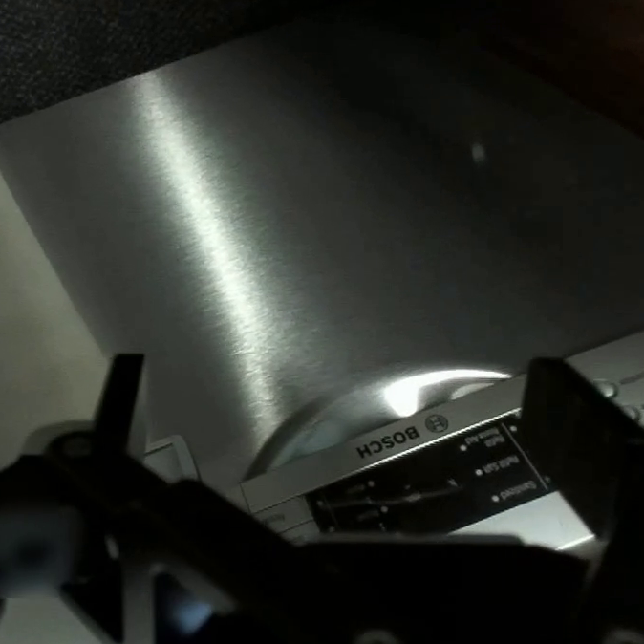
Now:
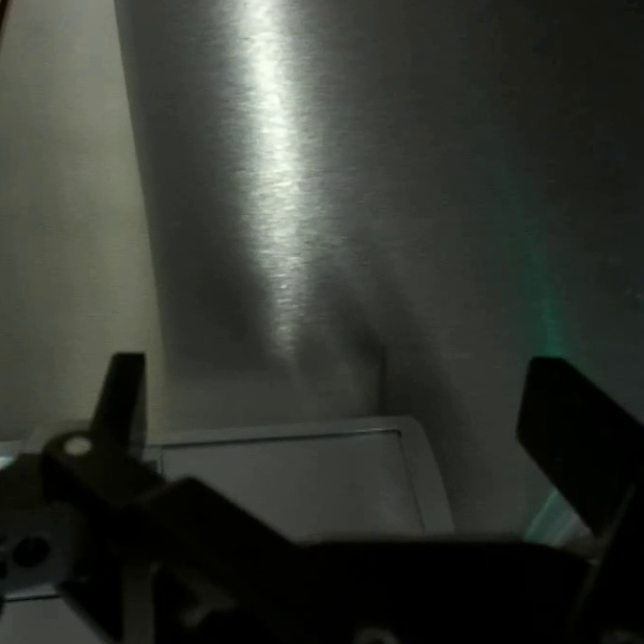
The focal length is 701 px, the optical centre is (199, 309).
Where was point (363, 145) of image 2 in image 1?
[157, 283]
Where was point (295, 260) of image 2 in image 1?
hidden
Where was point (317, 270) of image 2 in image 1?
hidden
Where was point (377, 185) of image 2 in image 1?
[166, 306]
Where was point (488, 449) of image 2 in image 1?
[226, 438]
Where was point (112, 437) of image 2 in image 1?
on the gripper
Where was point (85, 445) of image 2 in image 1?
on the gripper
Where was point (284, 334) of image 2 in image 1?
hidden
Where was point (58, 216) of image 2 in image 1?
out of view
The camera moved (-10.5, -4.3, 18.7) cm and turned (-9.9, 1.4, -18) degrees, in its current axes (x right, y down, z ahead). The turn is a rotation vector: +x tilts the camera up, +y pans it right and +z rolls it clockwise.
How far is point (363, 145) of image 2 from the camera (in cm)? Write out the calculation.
Same point in image 1: (157, 283)
Lens distortion: small
Without the rotation = (157, 283) rotated by (9.9, -1.4, 18) degrees = (168, 147)
Shift in x = 168 - 363 = -195 px
Pixels from centre = 168 - 199 = -31 px
Depth = (focal length * move right - pixels from centre * move ahead) / shift = (701 * (-10.5) - (-31) * 18.7) / (-195) = (-7360.5 - (-579.7)) / (-195) = -6780.8 / (-195) = 34.8 cm
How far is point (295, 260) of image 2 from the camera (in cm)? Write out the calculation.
Same point in image 1: hidden, so can't triangulate
Depth ~ 29.7 cm
